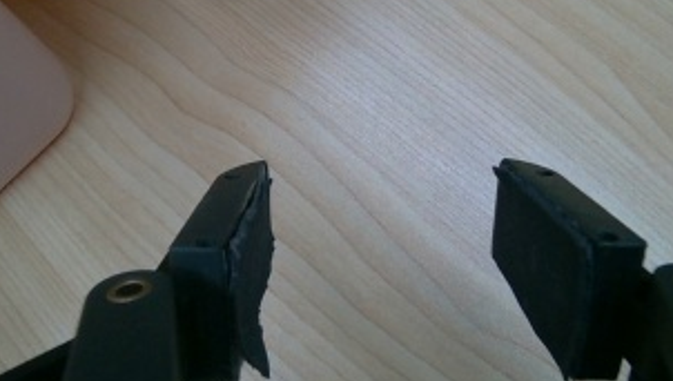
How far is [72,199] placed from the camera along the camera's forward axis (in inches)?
6.83

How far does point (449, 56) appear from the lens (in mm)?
187

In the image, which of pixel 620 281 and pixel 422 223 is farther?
pixel 422 223

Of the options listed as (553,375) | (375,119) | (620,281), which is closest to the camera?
(620,281)

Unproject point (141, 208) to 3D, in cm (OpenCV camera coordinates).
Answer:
(-6.9, 0.6, 17.2)

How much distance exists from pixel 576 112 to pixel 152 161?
0.521 feet

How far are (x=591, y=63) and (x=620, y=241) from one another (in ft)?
0.469

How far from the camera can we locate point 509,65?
7.30 inches

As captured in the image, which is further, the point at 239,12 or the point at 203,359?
the point at 239,12

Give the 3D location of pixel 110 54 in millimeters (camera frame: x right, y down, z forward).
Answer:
(-89, -54, 189)

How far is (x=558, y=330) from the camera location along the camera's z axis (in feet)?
0.260

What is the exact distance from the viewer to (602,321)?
0.237ft

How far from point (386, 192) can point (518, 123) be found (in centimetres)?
5.7

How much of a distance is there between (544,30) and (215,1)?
13.4 centimetres

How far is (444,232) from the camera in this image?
169 millimetres

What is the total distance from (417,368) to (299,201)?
0.221ft

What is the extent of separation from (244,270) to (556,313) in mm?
51

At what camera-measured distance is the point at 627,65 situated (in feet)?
0.607

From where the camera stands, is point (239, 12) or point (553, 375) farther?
point (239, 12)

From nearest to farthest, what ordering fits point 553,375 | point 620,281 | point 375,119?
point 620,281
point 553,375
point 375,119

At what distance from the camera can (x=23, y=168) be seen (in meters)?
0.173

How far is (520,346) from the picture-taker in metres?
0.159

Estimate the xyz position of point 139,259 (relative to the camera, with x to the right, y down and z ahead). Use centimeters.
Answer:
(-6.7, 2.3, 16.8)
